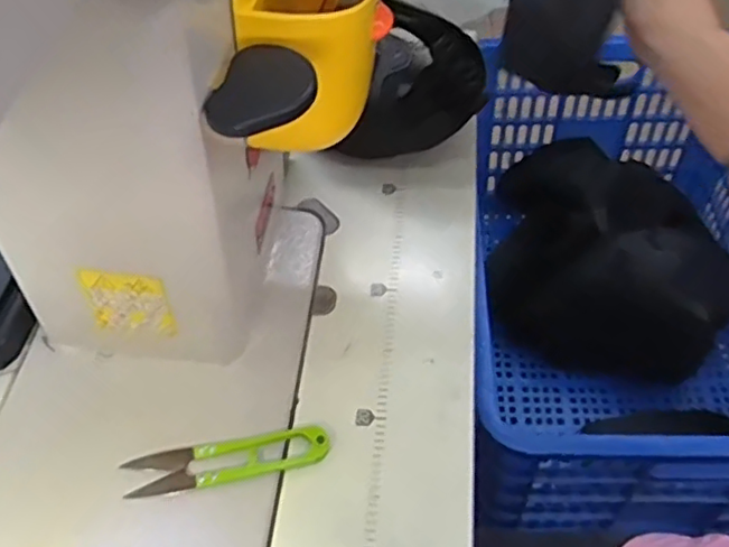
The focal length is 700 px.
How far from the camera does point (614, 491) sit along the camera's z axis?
68.3cm

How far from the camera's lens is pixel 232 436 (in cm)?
43.5

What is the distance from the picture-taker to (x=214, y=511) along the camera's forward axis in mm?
399

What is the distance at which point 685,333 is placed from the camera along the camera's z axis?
2.826 ft

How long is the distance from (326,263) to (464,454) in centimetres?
17.5

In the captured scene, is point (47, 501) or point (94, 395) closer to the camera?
point (47, 501)

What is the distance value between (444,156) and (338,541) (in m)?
0.31

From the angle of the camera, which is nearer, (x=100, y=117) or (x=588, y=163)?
(x=100, y=117)

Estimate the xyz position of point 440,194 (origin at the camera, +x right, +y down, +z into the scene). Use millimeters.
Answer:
(61, -63, 559)

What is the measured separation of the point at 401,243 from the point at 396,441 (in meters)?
0.16

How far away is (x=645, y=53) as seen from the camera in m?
0.43

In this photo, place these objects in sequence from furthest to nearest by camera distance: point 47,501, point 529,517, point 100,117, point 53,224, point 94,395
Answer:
point 529,517 > point 94,395 > point 47,501 > point 53,224 > point 100,117

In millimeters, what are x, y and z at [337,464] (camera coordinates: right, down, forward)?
(-16, 116, 426)

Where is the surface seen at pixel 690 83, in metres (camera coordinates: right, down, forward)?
(0.195, -0.113, 0.417)

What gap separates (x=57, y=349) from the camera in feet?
1.52

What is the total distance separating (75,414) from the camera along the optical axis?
44.2cm

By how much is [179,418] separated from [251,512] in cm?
8.0

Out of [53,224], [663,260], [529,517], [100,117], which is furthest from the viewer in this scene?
[663,260]

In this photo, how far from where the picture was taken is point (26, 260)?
0.39 metres

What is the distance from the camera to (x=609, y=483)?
0.67m

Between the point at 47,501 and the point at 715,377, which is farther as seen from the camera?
the point at 715,377

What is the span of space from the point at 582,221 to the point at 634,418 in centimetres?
26.8

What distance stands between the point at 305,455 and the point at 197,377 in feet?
0.30
